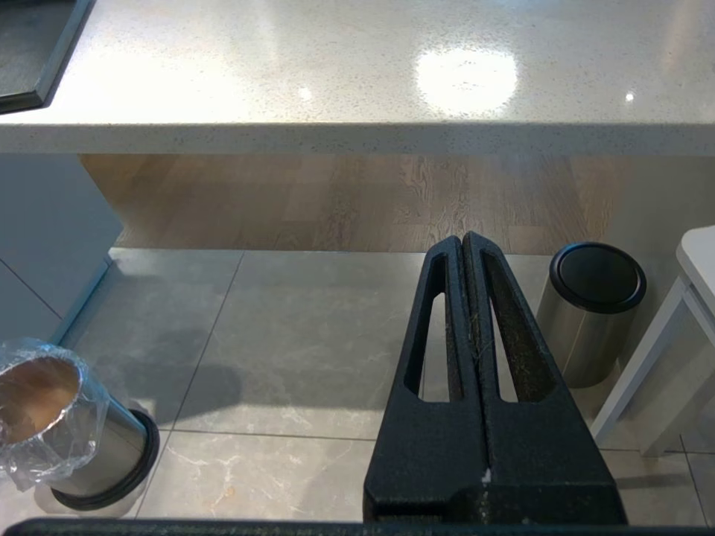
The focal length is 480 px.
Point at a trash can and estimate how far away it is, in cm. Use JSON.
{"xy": [596, 285], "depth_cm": 101.2}
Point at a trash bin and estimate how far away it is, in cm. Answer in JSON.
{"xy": [20, 444], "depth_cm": 81.1}
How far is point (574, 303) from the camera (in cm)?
98.7
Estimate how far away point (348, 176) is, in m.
1.736
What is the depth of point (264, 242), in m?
1.522
